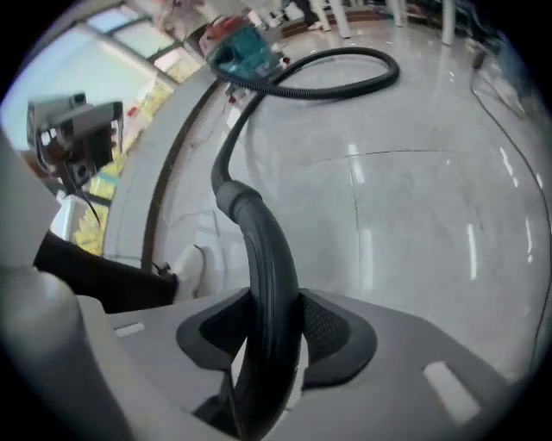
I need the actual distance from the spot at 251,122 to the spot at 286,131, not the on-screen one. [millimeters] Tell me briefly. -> About 216 millimeters apart.
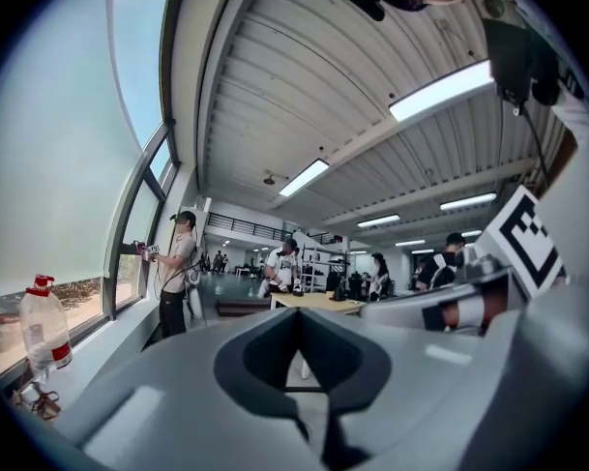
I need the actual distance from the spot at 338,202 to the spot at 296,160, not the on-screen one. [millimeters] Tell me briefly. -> About 1654 millimeters apart.
